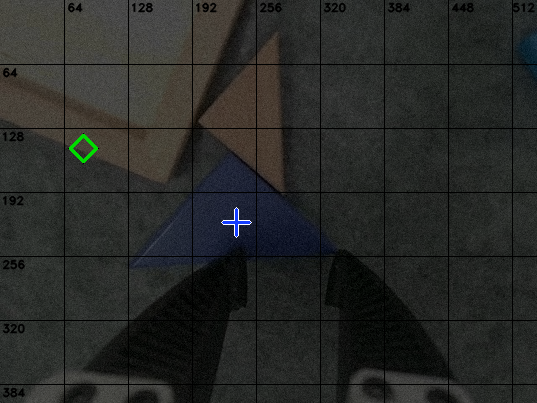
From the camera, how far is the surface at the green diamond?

Around 0.110 m

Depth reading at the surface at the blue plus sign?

Around 0.115 m

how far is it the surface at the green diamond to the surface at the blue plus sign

Around 0.049 m

